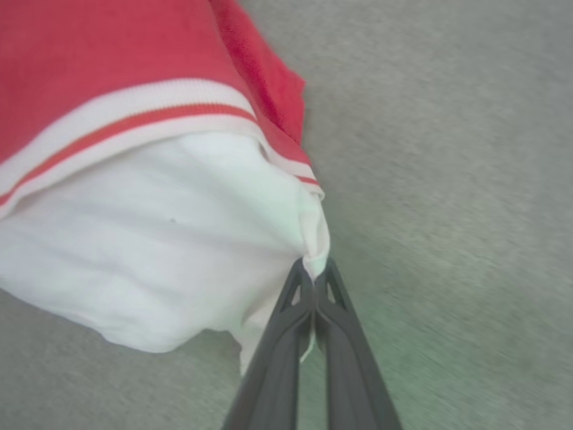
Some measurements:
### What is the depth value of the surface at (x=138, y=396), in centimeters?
13.6 centimeters.

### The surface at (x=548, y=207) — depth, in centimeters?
13.5 centimeters.

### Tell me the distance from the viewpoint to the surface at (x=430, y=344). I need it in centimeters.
12.8 centimeters.

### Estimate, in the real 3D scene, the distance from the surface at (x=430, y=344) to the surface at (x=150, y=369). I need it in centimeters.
12.7 centimeters.

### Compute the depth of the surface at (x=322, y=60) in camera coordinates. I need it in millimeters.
155 millimeters.

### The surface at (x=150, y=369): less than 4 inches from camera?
No.

